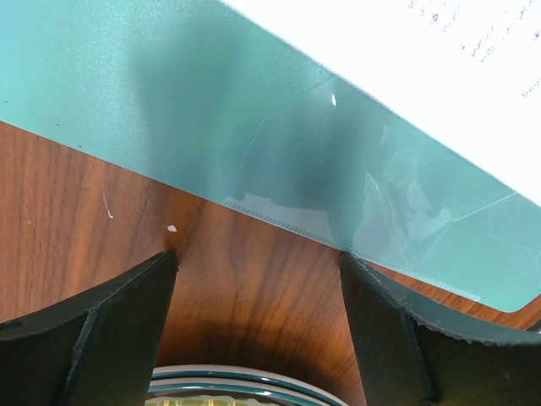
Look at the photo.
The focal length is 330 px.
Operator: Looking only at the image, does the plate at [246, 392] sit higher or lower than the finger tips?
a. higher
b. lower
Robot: b.
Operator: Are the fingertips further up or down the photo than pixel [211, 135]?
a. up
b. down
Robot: b.
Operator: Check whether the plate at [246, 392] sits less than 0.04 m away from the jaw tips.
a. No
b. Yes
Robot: a.
